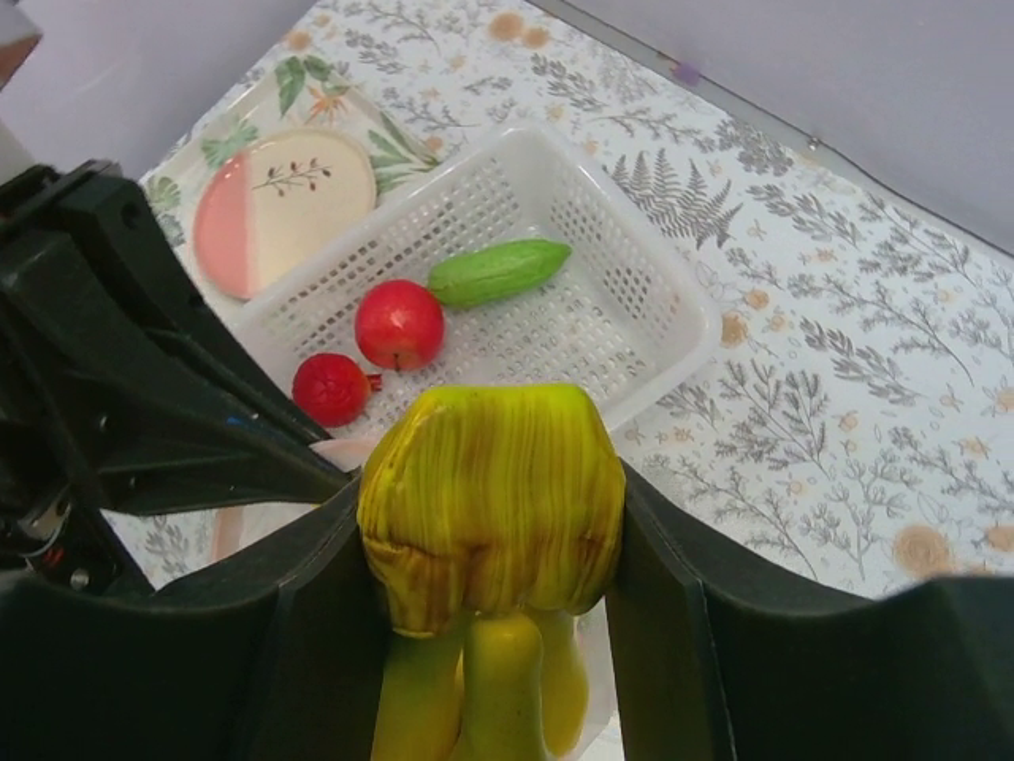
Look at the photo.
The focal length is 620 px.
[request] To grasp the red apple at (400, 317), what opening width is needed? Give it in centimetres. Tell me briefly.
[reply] Something like 7.5 centimetres.
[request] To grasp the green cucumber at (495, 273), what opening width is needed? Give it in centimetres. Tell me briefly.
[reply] Something like 4.7 centimetres.
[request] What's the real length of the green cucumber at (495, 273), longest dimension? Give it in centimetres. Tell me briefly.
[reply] close to 12.9 centimetres
